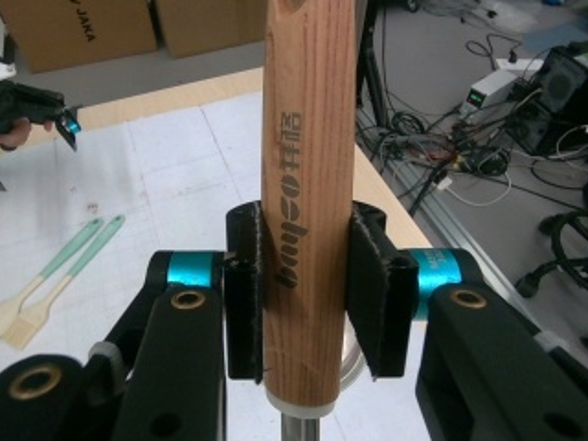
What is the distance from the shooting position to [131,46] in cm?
187.6

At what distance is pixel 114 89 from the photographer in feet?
5.721

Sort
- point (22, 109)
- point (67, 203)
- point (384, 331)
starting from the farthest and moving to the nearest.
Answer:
point (67, 203)
point (22, 109)
point (384, 331)

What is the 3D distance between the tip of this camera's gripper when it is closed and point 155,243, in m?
0.445

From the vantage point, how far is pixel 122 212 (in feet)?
1.790

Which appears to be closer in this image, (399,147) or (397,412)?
(397,412)

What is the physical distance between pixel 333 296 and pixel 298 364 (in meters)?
0.020

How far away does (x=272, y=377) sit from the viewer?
4.22 inches

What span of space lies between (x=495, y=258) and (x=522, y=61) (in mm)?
1070

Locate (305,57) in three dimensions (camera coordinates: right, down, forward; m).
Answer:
(0.002, -0.033, 0.082)

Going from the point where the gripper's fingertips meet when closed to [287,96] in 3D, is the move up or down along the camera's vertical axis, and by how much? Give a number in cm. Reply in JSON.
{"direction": "up", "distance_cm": 3.3}

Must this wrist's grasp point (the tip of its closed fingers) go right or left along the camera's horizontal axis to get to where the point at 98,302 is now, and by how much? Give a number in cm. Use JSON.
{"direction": "left", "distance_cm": 23.5}

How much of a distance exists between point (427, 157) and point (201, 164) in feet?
3.610

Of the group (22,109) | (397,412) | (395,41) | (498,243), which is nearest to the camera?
(397,412)

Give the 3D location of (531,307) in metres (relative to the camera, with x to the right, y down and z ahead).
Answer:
(0.664, 0.245, 1.174)

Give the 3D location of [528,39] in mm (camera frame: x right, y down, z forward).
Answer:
(1122, -872, 2007)

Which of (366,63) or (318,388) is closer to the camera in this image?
(318,388)

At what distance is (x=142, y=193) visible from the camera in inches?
22.31

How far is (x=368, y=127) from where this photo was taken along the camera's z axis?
5.131 ft

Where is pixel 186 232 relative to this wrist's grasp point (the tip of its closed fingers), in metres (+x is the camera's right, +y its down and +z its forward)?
(-0.144, 0.010, 0.416)

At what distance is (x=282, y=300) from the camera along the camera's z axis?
9.6 centimetres

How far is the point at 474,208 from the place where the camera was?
1.387m

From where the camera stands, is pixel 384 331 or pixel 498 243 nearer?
pixel 384 331

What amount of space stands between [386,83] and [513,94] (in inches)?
19.58

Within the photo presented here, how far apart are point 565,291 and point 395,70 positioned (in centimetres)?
113.9

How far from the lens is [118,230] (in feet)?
1.727

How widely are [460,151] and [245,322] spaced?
1.579m
